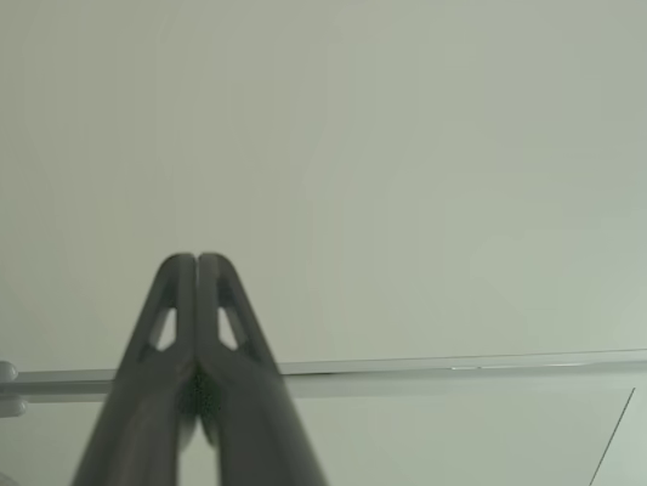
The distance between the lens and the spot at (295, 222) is 0.795m.
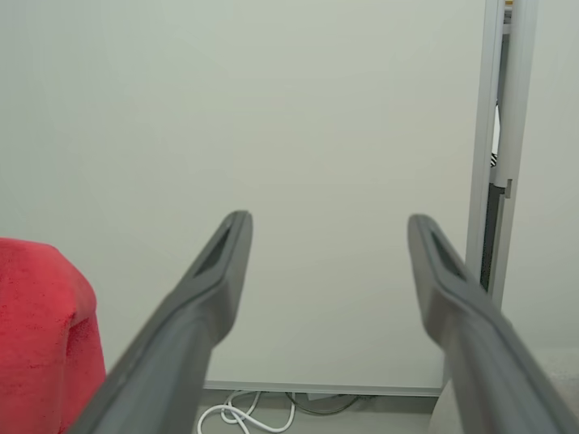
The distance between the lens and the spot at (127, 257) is 0.799m.
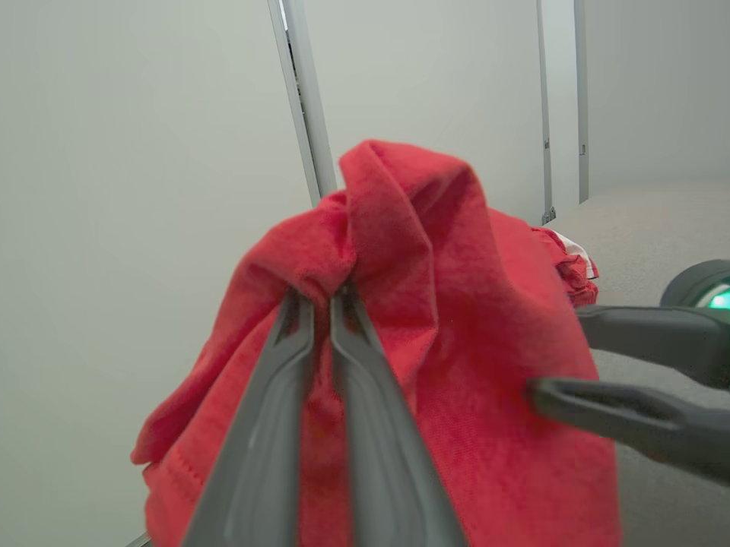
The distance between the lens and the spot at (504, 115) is 1.227m.
